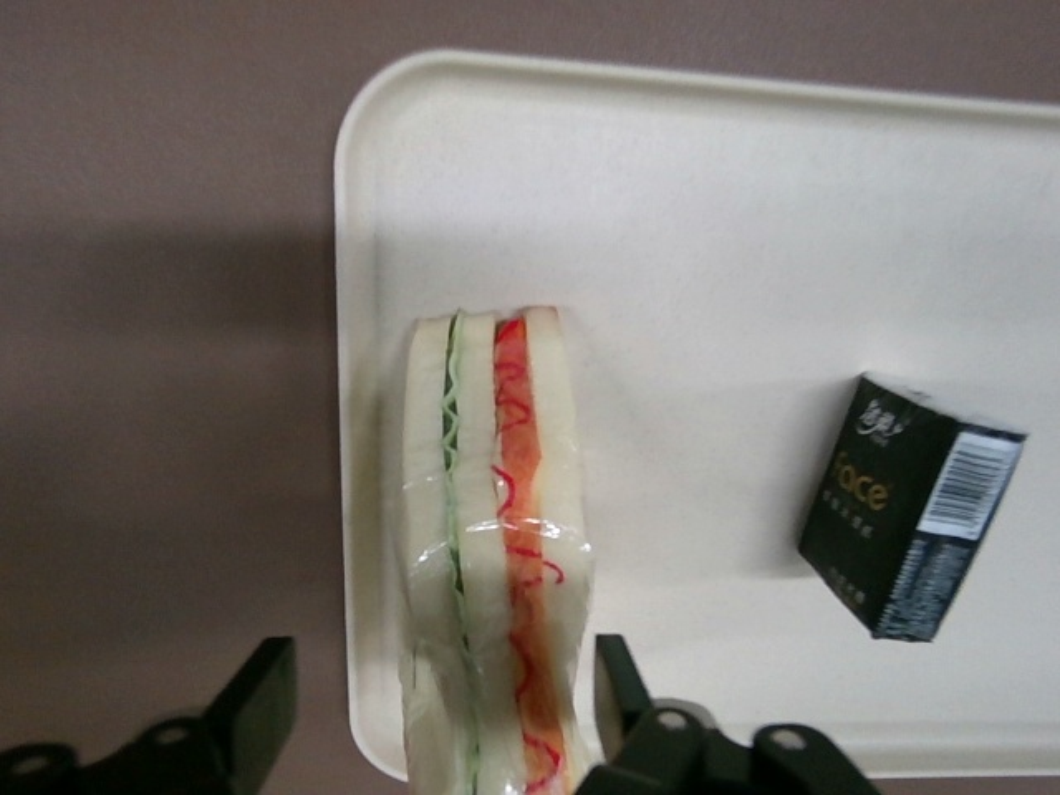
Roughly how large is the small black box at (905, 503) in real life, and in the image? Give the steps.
Physical size ≈ 7.4 cm
Endpoints: (860, 618), (943, 407)
Size in pixels = √((943 - 860)² + (618 - 407)²) = 227 px
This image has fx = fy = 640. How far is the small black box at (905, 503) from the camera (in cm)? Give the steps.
Distance from the camera = focal length × physical size / size in pixels = 640 × 7.4 / 227 = 20.9 cm
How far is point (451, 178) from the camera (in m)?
0.20
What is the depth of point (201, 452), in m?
0.23
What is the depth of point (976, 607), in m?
0.27
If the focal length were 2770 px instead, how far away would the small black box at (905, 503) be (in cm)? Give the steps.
Distance from the camera = focal length × physical size / size in pixels = 2770 × 7.4 / 227 = 90.3 cm
